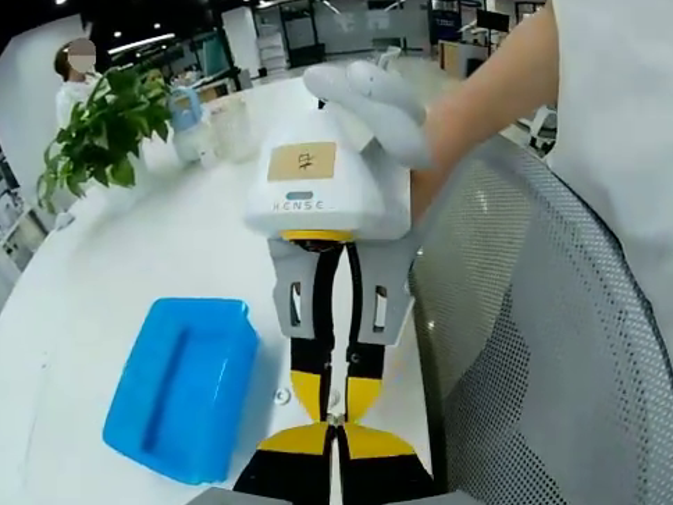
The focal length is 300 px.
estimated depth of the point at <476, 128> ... 7.5in
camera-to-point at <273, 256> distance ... 6.8in
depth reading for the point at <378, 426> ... 8.1in
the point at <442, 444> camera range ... 8.2in
